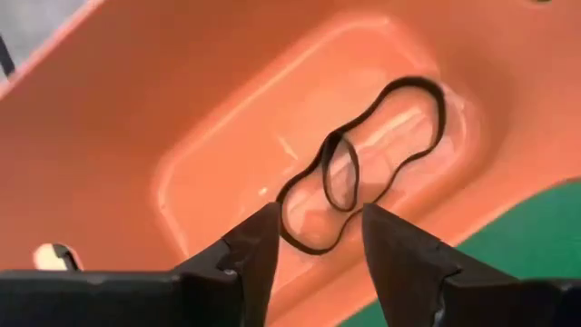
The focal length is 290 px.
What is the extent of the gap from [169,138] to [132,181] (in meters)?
0.04

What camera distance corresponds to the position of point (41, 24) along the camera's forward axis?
1.059 feet

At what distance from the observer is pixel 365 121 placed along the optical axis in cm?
21.6

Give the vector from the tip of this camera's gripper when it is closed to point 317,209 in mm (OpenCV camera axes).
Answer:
(8, 12, 106)

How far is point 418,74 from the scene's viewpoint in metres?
0.21

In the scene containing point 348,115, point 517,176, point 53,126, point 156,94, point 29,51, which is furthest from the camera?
point 29,51

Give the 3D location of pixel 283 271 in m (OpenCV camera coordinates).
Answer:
(-0.007, 0.077, 0.217)

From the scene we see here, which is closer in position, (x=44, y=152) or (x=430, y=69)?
(x=44, y=152)

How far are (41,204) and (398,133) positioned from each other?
229 mm

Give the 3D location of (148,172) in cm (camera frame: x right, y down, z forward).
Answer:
(-11.7, 0.5, 23.8)

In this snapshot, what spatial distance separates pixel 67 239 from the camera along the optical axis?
0.554ft

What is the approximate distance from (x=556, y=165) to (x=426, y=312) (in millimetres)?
101

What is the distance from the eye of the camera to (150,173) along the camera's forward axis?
239mm

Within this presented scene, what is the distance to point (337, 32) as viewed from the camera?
22.8 centimetres

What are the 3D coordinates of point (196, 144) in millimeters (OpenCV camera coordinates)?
(-80, -18, 244)

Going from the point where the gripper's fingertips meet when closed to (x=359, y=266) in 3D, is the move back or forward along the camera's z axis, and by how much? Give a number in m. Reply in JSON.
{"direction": "forward", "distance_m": 0.077}

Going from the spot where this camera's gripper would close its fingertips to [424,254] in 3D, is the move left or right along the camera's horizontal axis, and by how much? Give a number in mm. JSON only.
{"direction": "right", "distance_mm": 19}

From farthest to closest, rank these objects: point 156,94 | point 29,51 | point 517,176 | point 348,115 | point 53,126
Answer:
point 29,51
point 348,115
point 156,94
point 53,126
point 517,176

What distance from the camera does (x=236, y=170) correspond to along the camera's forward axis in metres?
0.23

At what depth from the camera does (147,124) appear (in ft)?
0.69

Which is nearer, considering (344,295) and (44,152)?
(344,295)

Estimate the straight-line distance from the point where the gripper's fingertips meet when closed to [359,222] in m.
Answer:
0.11

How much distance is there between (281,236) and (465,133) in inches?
5.79

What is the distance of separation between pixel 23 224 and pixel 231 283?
16.9 cm

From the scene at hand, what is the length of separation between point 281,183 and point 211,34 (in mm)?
112

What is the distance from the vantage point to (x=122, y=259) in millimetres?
188

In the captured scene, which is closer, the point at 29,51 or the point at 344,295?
the point at 344,295
